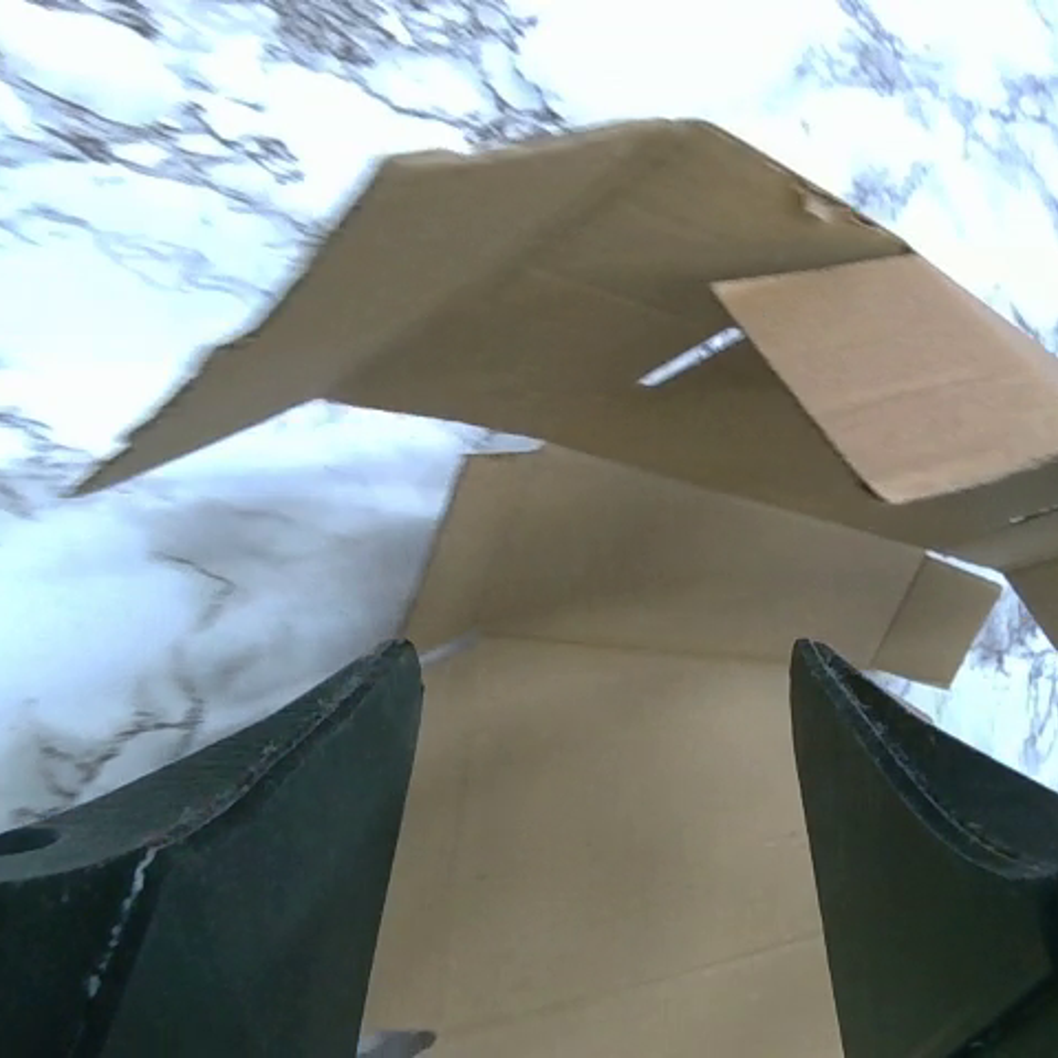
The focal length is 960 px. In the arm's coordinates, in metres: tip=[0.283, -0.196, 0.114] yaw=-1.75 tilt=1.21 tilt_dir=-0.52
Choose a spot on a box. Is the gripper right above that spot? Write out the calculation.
Box: pixel (915, 413)
Spot straight below the gripper: (323, 688)
Gap right in the picture ≈ 0.016 m
Gap up in the picture ≈ 0.031 m
Picture right, in the arm's axes = (cos(yaw), sin(yaw)) = (cos(-1.75), sin(-1.75)) = (-0.178, -0.984)
Picture up, in the arm's axes = (-sin(yaw), cos(yaw)) = (0.984, -0.178)
Move = gap right × picture right + gap up × picture up = 0.016 × (-0.178, -0.984) + 0.031 × (0.984, -0.178) = (0.028, -0.021) m
New position = tip + move = (0.283, -0.196) + (0.028, -0.021) = (0.311, -0.217) m
Length of the move = √(0.028² + (-0.021)²) = 0.035 m
Lined up (within 0.02 m)? 0.035 ≥ 0.02, so no
